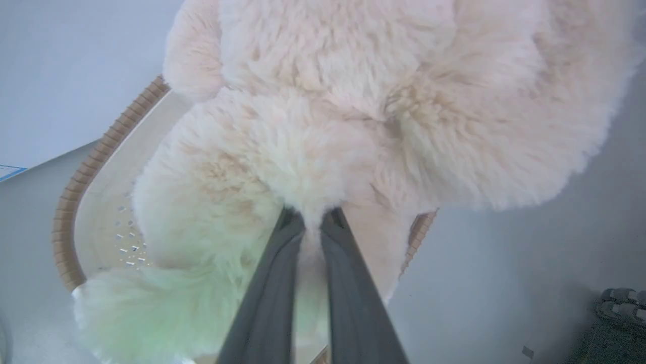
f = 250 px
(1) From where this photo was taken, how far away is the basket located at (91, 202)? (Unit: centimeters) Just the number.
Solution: 20.4
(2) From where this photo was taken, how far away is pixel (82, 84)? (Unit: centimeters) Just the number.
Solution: 24.0
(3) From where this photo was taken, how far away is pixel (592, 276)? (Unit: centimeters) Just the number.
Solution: 35.8
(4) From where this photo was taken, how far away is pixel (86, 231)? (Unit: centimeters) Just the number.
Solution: 19.3
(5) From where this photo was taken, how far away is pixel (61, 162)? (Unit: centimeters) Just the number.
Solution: 31.8
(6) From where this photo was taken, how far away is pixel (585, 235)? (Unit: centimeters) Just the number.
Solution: 37.0
